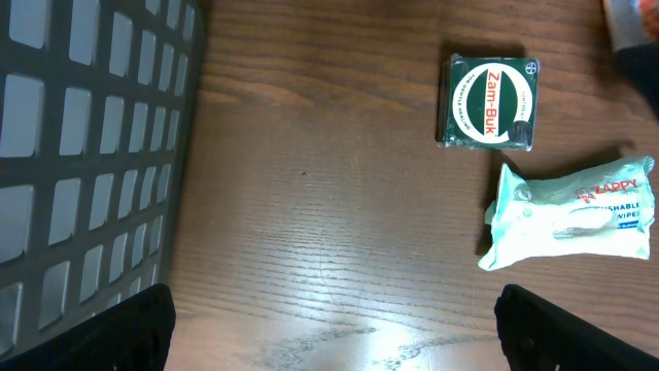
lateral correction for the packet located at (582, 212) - right
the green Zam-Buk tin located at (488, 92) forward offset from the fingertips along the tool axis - 167 mm
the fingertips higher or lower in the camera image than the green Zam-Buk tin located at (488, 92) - lower
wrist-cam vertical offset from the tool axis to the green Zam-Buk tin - 29 mm up
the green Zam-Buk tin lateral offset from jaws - 110 mm right
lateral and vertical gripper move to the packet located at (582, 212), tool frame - 171 mm right / 43 mm down
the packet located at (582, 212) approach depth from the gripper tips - 124 mm
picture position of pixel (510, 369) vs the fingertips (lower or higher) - lower
